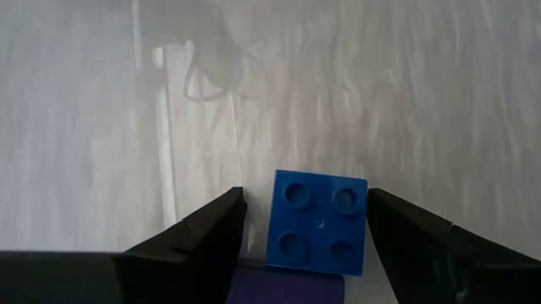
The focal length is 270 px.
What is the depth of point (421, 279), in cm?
7.0
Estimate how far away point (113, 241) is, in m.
0.11
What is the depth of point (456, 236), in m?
0.07
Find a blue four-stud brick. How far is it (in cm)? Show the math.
Position in the image: (317, 223)
Opposite edges: (313, 271), (324, 175)
Apparent size = sqrt((324 - 313)**2 + (271 - 175)**2) = 97 px
Real size ~ 3.1 cm
Distance from the camera = focal length * real size / apparent size = 270 * 3.1 / 97 = 8.6 cm
